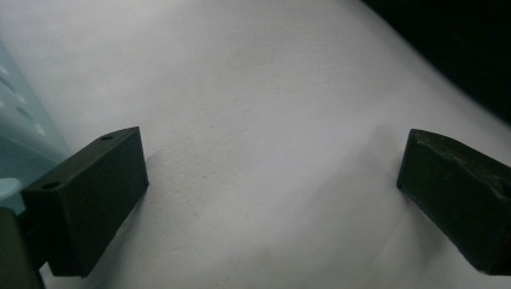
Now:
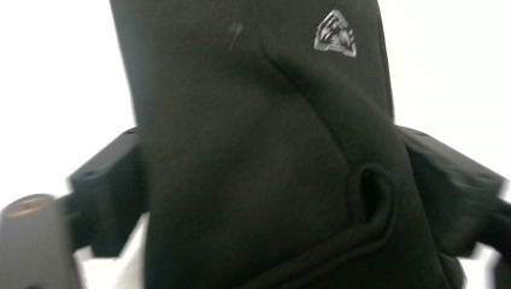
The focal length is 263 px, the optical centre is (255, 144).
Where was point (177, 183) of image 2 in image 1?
out of view
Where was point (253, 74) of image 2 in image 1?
out of view
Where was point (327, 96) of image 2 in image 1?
out of view
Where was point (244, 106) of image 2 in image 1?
out of view
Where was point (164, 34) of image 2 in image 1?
out of view
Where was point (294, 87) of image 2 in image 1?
out of view
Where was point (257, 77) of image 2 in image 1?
out of view
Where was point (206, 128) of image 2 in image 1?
out of view
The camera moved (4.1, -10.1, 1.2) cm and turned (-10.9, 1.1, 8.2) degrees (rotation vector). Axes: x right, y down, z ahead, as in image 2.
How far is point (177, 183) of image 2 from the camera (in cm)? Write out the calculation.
In image 1: out of view, so can't triangulate
Estimated depth ≈ 7.0 cm
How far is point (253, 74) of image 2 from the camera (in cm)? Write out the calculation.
In image 1: out of view, so can't triangulate
Estimated depth ≈ 7.8 cm
